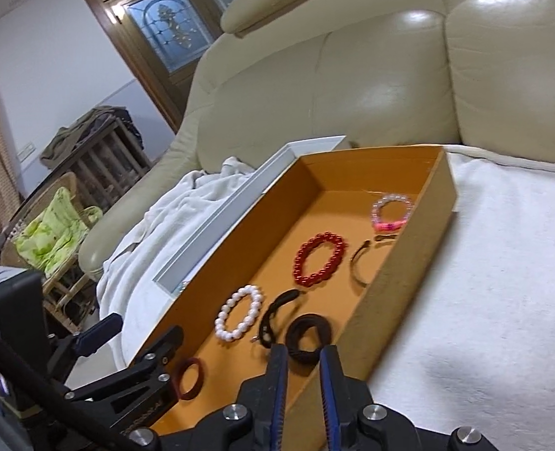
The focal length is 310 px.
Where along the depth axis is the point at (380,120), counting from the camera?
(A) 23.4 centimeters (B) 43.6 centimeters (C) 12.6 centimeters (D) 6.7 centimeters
(B) 43.6 centimeters
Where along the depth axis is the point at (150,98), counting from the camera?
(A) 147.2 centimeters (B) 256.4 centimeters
(B) 256.4 centimeters
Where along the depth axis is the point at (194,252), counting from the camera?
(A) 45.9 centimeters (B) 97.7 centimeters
(A) 45.9 centimeters
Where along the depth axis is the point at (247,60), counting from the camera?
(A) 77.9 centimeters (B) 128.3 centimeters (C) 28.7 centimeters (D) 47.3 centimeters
(A) 77.9 centimeters
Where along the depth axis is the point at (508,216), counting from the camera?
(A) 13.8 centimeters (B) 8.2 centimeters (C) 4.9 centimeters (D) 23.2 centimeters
(D) 23.2 centimeters
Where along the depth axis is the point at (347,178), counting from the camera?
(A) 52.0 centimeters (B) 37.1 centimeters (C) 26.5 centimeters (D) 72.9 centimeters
(B) 37.1 centimeters
